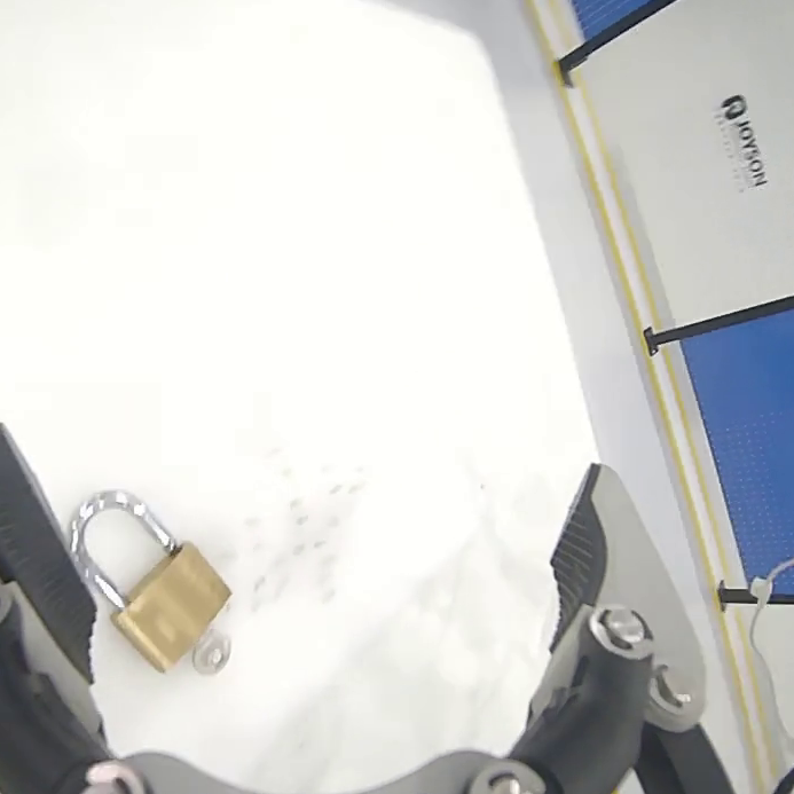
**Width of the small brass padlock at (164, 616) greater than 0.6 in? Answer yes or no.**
yes

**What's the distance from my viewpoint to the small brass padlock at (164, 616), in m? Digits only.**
0.234

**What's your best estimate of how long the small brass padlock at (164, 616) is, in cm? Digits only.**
7.8

